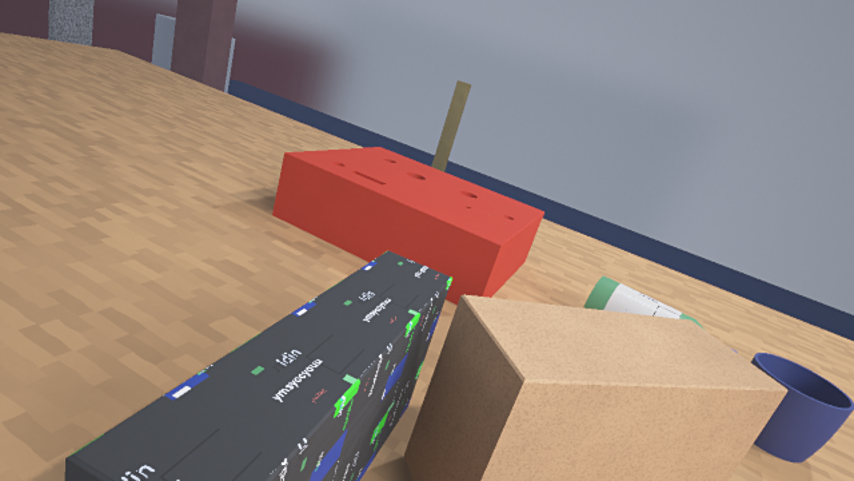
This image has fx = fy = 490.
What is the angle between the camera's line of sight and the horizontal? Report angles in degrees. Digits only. 19
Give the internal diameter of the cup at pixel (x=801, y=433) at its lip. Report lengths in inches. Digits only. 2.2
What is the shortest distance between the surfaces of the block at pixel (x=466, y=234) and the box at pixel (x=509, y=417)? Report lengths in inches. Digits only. 5.4
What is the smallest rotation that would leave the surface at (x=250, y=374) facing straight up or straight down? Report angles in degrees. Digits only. 0
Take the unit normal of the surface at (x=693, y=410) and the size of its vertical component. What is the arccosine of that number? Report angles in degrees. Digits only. 90
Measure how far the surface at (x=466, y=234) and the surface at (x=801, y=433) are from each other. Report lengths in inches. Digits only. 9.9
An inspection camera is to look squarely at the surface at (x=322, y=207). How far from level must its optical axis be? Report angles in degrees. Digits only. 0
